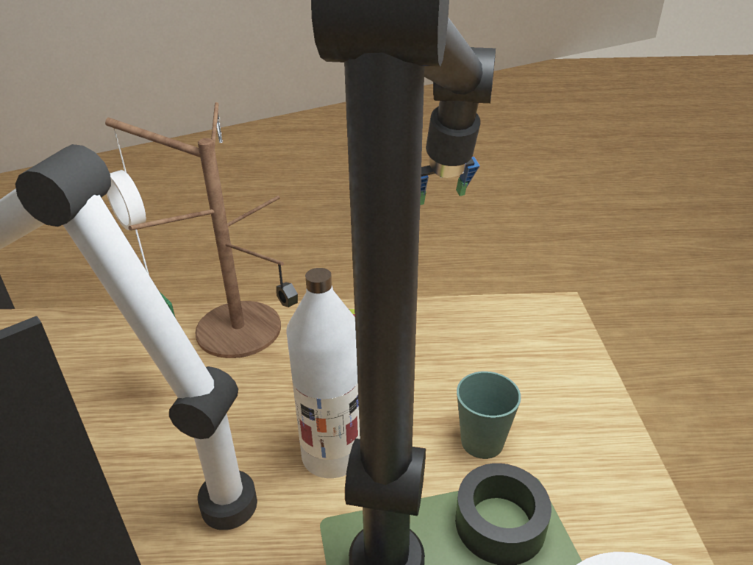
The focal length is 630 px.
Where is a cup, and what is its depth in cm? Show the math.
Pixel: (487, 401)
Edges: (459, 415), (515, 415)
Size in pixels = 515 - 459 = 56 px
Physical size: about 7.4 cm
Distance from the camera = focal length * physical size / size in pixels = 630 * 7.4 / 56 = 83.2 cm
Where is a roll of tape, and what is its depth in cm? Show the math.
Pixel: (129, 199)
Edges: (113, 172), (135, 224)
Size in pixels = sqrt((135 - 113)^2 + (224 - 172)^2) = 56 px
Physical size: about 8.4 cm
Distance from the camera = focal length * physical size / size in pixels = 630 * 8.4 / 56 = 94.5 cm
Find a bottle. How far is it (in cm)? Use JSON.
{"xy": [324, 377], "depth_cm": 75.4}
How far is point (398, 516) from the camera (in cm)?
65.6
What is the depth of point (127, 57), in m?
3.271
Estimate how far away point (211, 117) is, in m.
3.657
